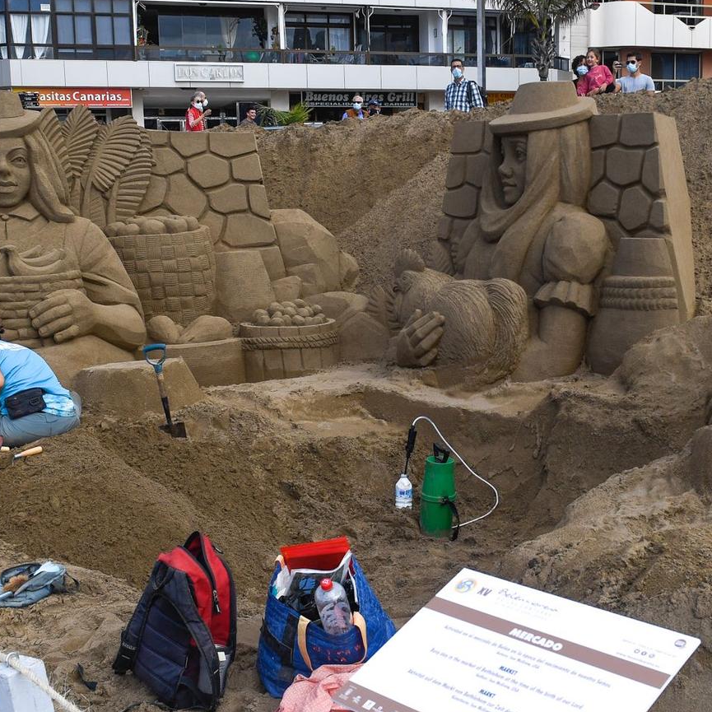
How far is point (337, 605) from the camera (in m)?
3.834
